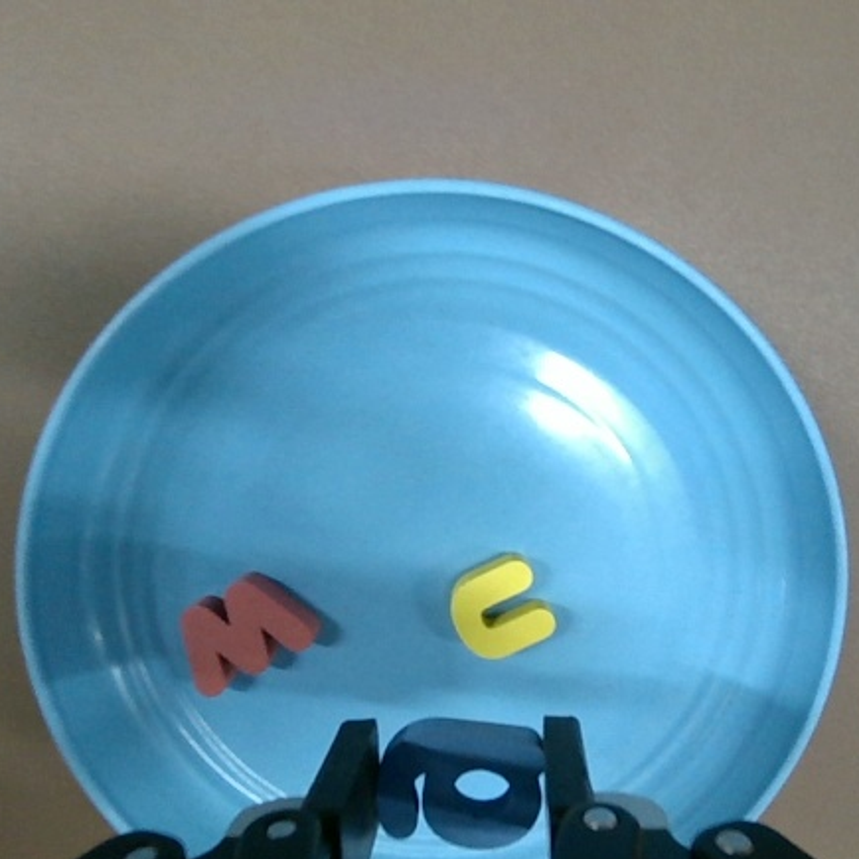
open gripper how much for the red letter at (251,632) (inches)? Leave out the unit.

0.9

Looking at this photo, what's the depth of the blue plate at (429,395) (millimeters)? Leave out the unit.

192

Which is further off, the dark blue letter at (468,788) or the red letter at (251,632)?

red letter

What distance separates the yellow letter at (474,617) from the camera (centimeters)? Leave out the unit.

19.6

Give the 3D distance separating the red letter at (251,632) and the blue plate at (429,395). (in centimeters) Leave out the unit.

7.6

